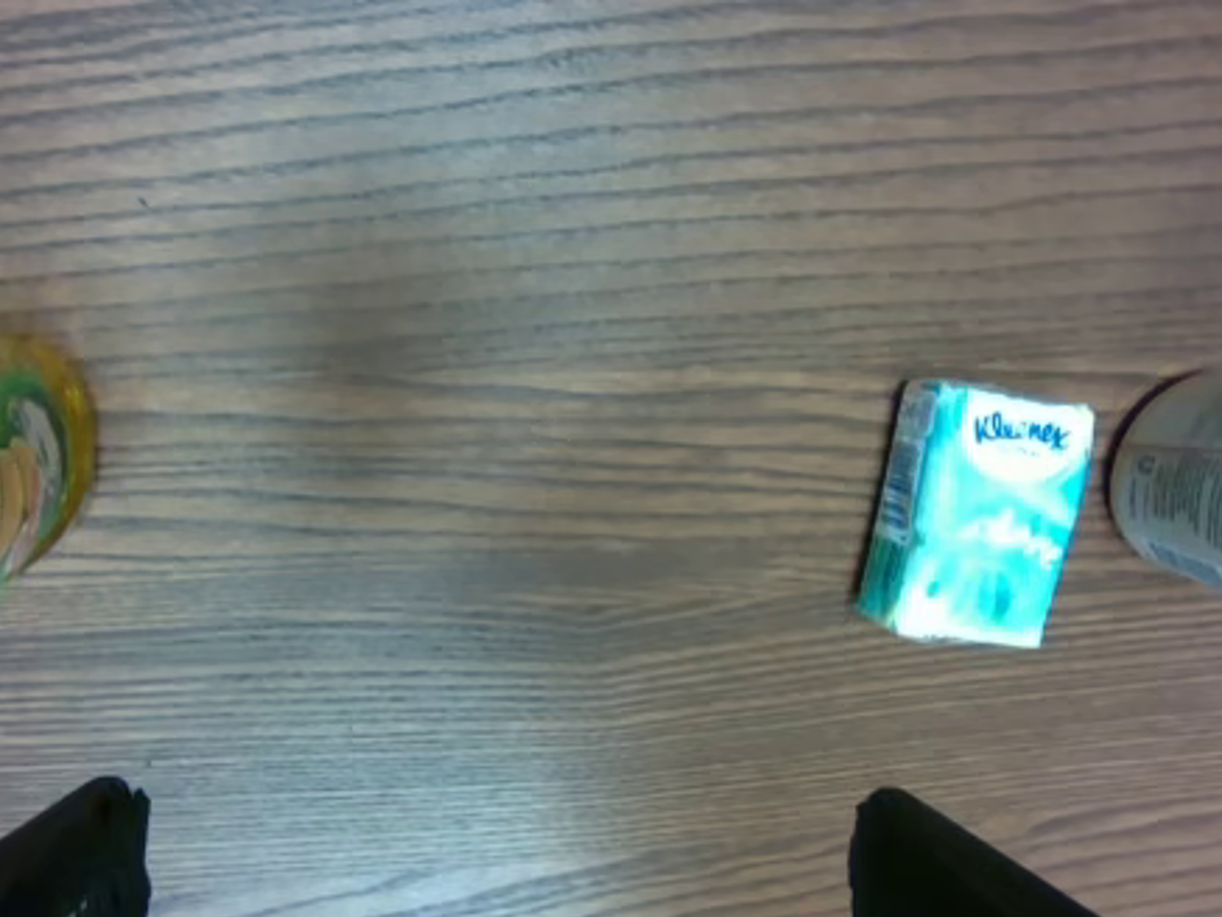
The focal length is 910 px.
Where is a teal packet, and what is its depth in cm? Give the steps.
Location: (988, 462)
Edge pixels: (950, 637), (1004, 391)
Size in pixels = √((1004 − 950)² + (637 − 391)²) = 252 px
Actual size ≈ 7.4 cm
Distance from the camera = focal length × actual size / size in pixels = 910 × 7.4 / 252 = 26.7 cm
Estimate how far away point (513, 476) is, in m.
0.267
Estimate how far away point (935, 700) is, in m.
0.307
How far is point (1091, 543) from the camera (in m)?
0.300
